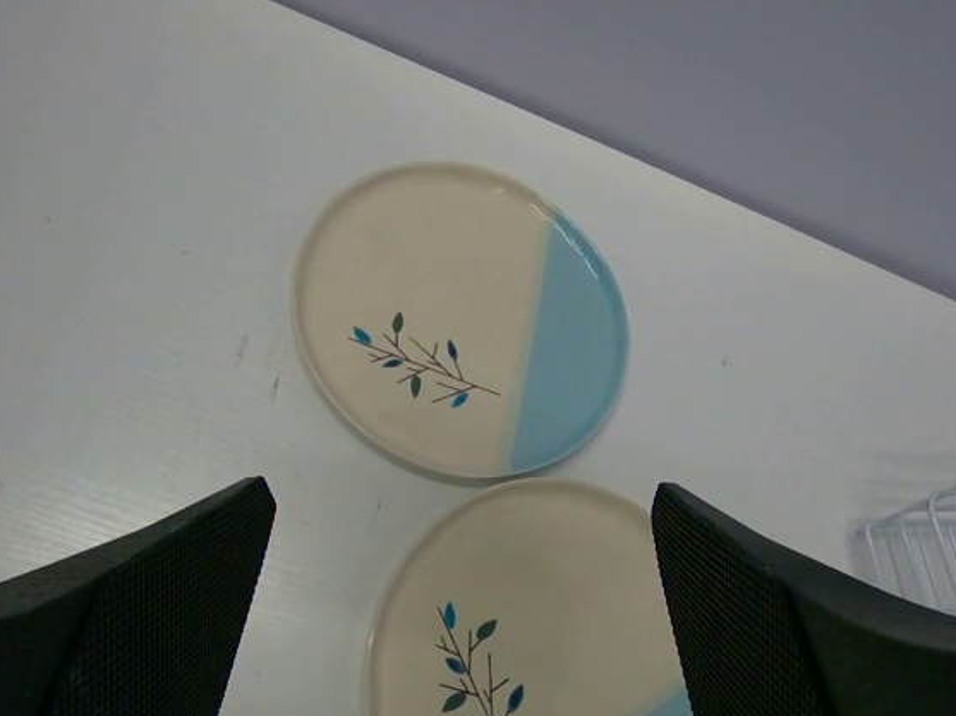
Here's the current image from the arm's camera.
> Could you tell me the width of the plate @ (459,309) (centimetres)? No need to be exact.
~21 cm
